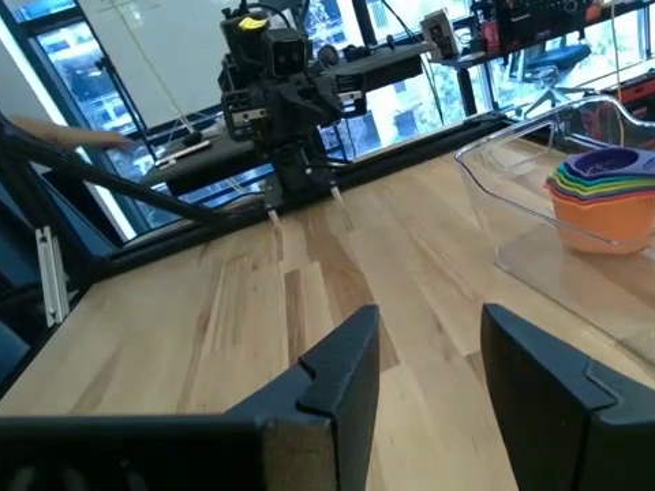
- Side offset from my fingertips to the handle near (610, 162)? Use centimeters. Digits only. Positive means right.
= 16.9
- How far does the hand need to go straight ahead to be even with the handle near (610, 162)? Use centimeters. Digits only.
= 27.0
